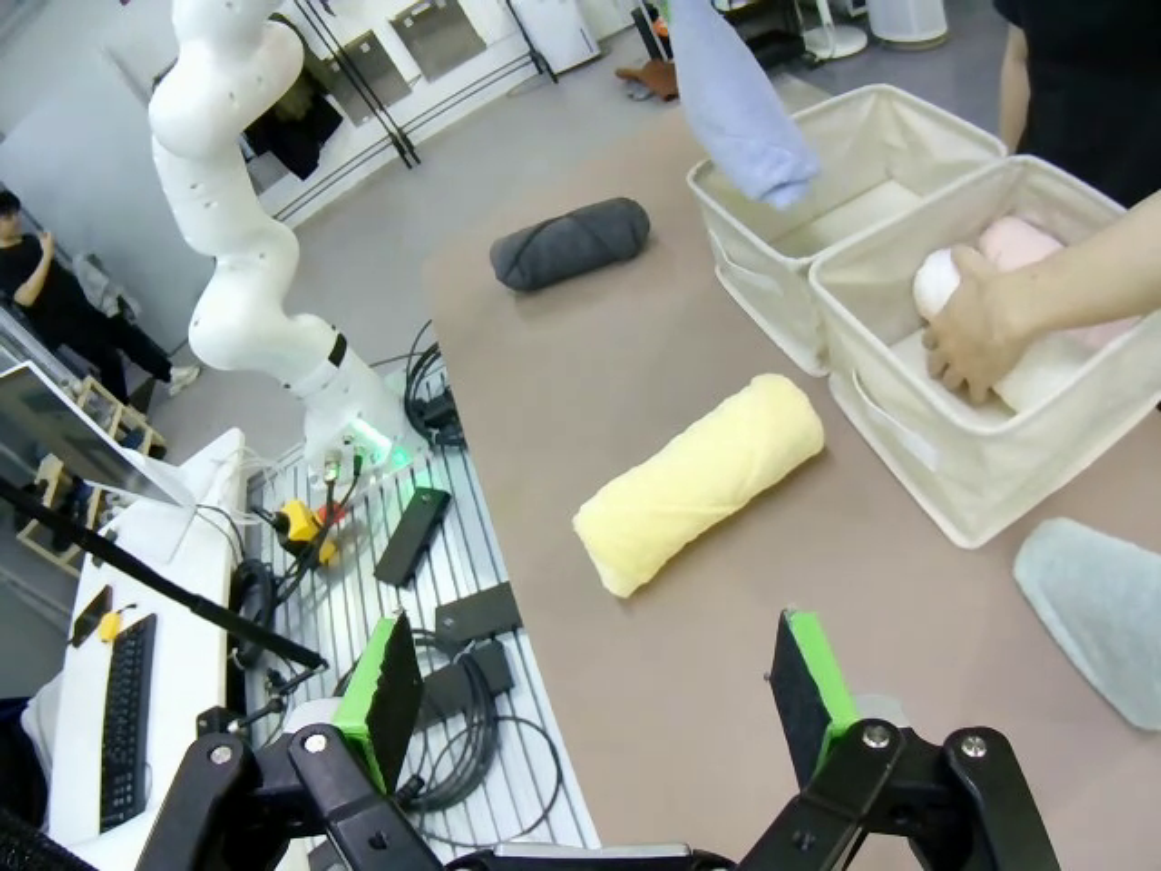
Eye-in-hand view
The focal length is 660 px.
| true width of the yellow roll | 3.0 inches |
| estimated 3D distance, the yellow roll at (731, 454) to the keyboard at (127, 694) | 40.8 inches |
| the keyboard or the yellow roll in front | the yellow roll |
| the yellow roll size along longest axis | 8.6 inches |
